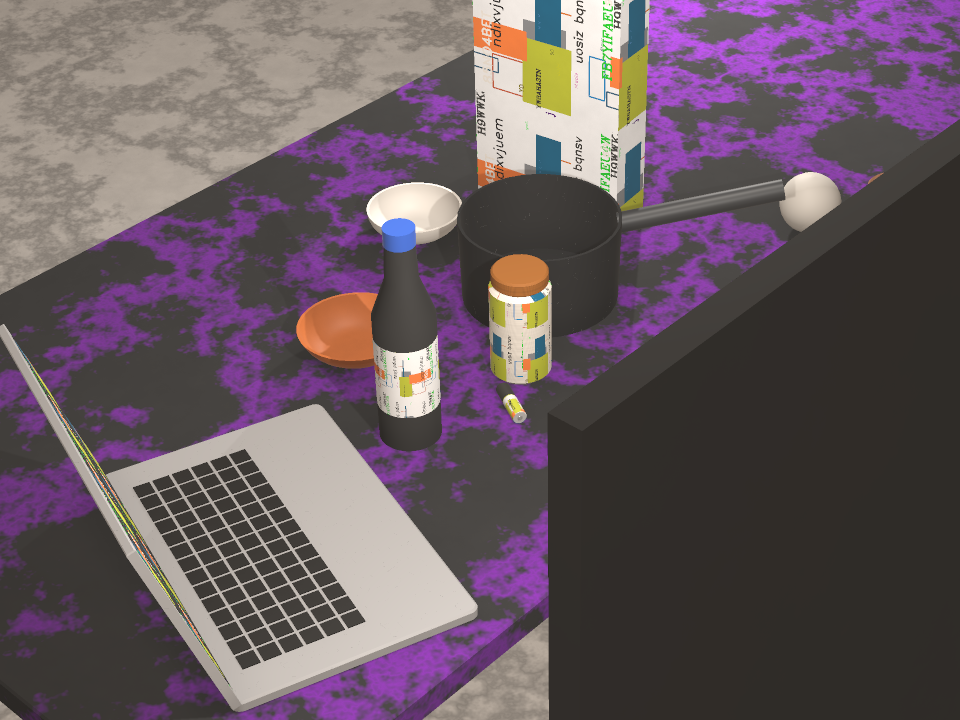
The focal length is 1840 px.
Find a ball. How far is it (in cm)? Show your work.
Location: (808, 199)
Endpoints: (782, 215), (831, 180)
Apparent size = sqrt((831 - 782)**2 + (215 - 180)**2) = 60 px
Real size ~ 6.4 cm
Distance = focal length * real size / apparent size = 1840 * 6.4 / 60 = 196.3 cm
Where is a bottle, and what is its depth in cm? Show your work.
Location: (405, 346)
Endpoints: (372, 336), (436, 332)
Apparent size = sqrt((436 - 372)**2 + (336 - 332)**2) = 64 px
Real size ~ 5.8 cm
Distance = focal length * real size / apparent size = 1840 * 5.8 / 64 = 166.8 cm
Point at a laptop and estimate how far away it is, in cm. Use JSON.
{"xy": [270, 549], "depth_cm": 161.3}
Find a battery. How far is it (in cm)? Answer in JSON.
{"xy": [511, 403], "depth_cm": 177.2}
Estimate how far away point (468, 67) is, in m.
2.36
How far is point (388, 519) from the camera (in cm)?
164.3
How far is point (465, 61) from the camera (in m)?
2.38
